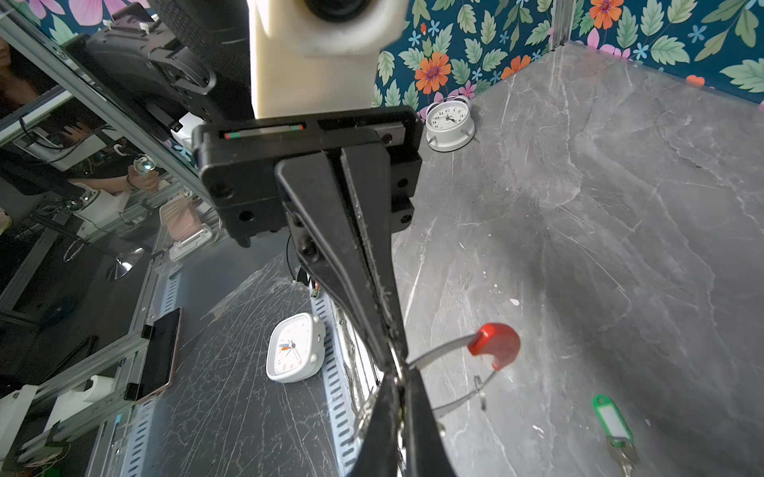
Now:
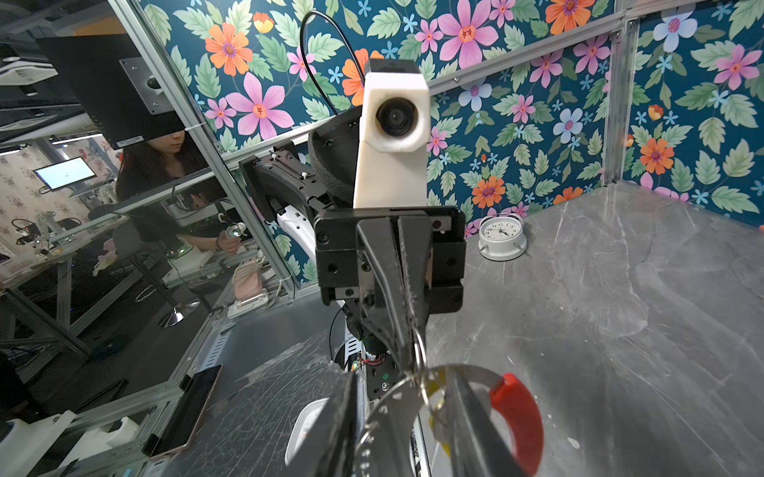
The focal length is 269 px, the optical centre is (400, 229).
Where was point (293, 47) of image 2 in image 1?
out of view
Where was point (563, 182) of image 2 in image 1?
[511, 51]
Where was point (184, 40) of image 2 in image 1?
out of view
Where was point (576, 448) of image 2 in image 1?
[517, 305]
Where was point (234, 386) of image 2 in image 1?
[201, 323]
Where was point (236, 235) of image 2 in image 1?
[150, 169]
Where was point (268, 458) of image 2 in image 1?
[252, 374]
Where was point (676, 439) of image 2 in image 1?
[593, 282]
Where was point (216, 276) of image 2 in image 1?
[145, 219]
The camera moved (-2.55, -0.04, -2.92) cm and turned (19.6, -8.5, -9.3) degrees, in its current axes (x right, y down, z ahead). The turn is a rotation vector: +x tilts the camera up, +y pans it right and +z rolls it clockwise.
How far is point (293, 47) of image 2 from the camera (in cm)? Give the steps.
Match in image 1: out of view, so can't triangulate
Depth ≈ 57.9 cm
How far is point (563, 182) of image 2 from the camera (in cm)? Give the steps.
Match in image 1: (511, 51)
Lens distortion: small, but non-square pixels can throw off triangulation
Depth ≈ 83.2 cm
